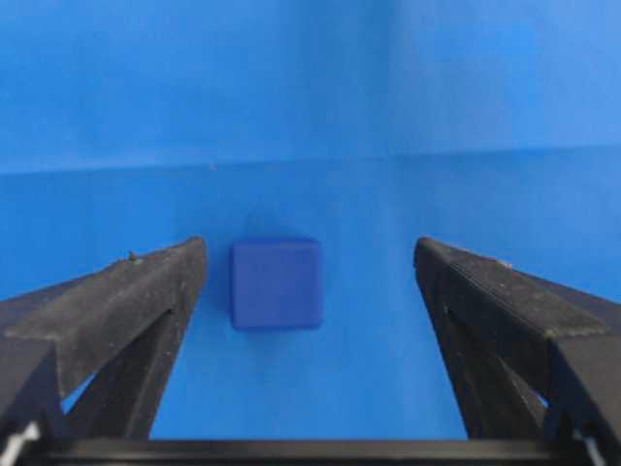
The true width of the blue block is 4cm.
